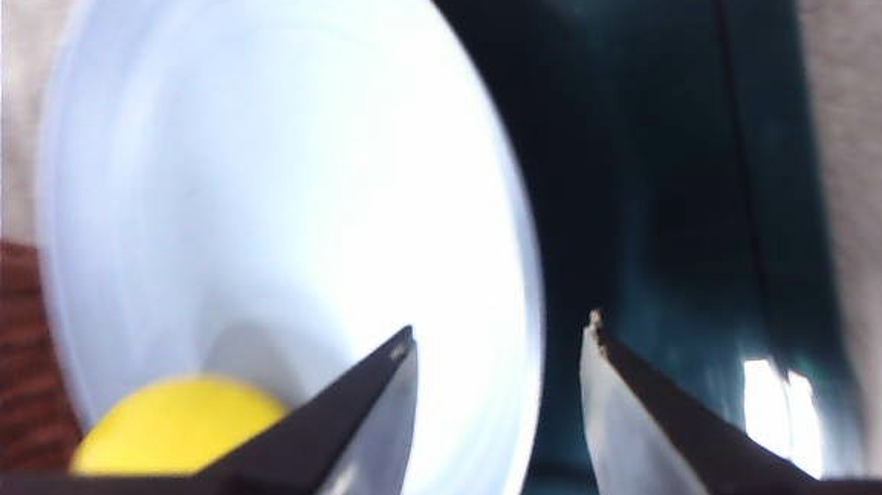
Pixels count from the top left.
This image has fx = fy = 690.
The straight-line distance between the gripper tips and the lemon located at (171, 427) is 0.10 metres.
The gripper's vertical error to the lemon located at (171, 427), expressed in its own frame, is 0.04 metres down.
